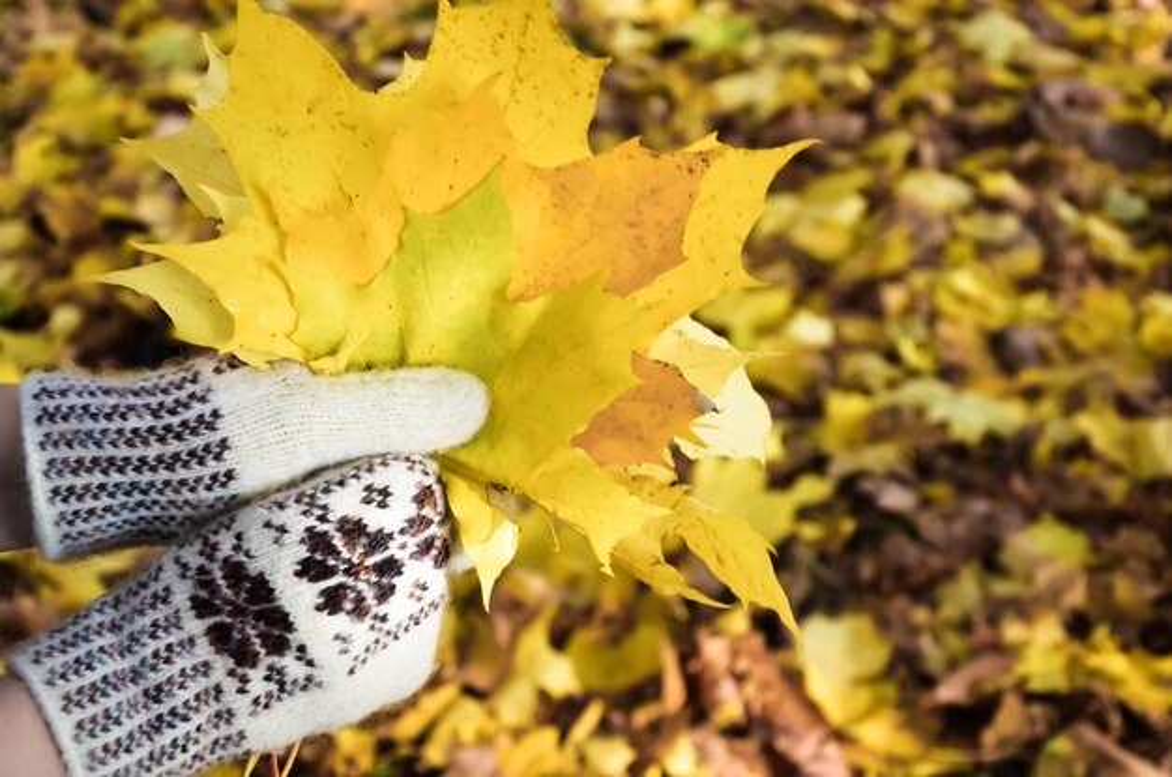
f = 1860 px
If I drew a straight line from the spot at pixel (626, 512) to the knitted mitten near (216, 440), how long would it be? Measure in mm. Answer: They're about 173 mm apart.
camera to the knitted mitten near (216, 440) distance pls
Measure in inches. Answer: Roughly 30 in from the viewpoint.
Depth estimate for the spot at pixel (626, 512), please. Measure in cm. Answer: I'd say 71 cm.
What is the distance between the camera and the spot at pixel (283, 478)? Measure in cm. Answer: 76 cm or so.
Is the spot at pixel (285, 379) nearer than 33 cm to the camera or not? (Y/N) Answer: N
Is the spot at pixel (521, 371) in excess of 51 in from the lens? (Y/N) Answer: N
